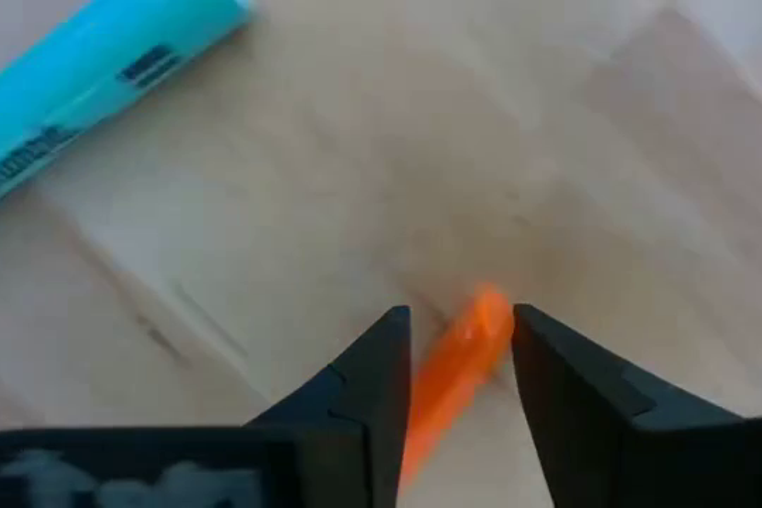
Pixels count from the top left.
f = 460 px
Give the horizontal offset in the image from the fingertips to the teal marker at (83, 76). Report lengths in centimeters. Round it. Left by 8 cm.
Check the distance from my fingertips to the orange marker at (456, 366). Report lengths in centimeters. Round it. 1 cm.
